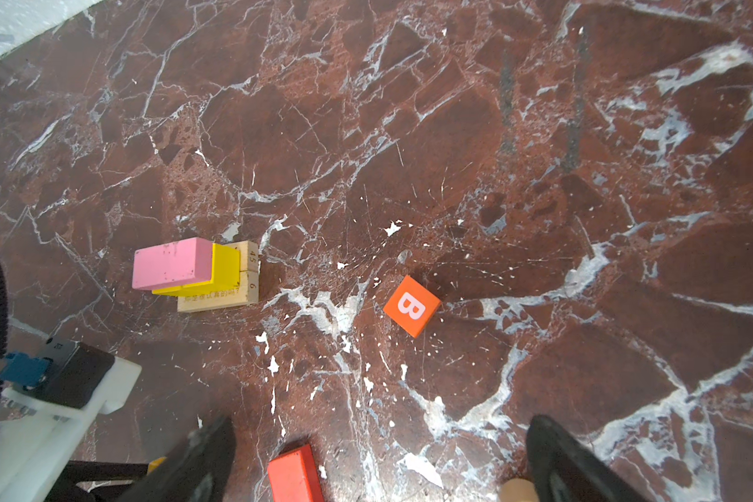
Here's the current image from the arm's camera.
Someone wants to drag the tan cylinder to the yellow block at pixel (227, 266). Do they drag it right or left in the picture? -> Left
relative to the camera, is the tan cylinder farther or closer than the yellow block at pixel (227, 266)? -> Closer
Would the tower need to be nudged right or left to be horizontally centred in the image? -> Right
